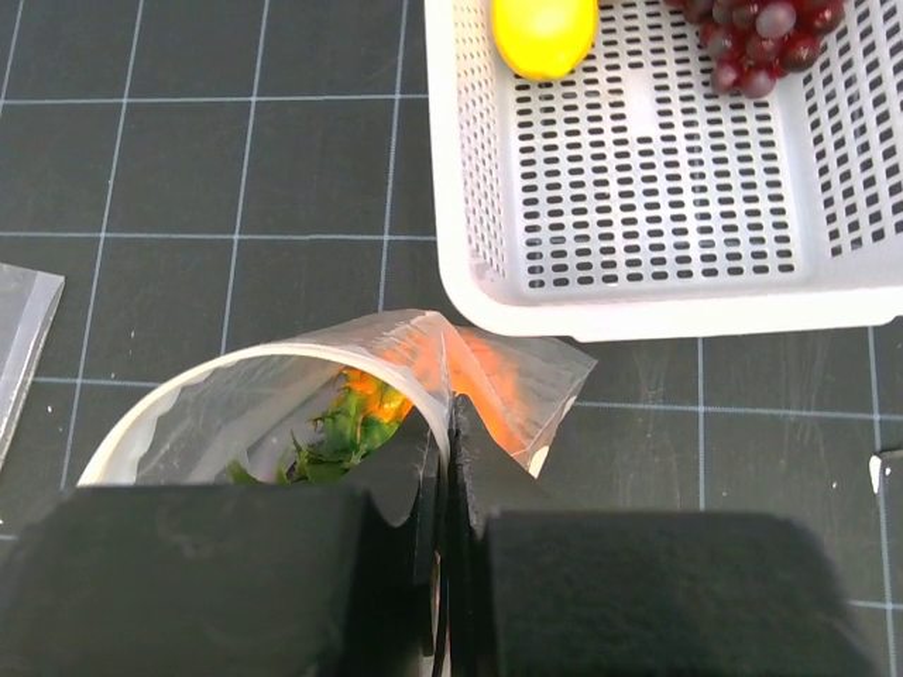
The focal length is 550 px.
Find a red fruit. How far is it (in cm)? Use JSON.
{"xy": [804, 45], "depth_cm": 31.2}
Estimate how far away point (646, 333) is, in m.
0.255
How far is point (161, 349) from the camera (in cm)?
38.3
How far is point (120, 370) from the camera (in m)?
0.383
